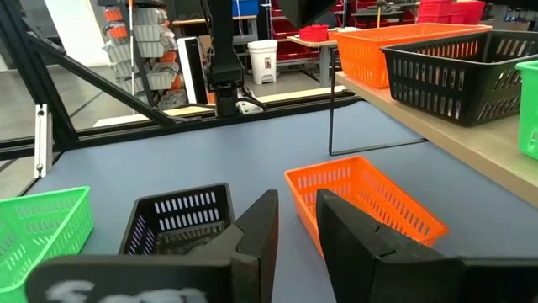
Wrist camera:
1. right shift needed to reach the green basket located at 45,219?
No.
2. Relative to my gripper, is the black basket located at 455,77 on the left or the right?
right
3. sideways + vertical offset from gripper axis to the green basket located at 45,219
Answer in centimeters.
left: 28.7, then down: 13.7
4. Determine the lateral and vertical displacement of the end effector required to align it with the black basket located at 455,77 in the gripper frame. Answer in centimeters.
right: 12.1, then up: 3.9
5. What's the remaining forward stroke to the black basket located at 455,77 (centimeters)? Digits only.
10.3
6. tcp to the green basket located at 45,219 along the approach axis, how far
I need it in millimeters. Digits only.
186
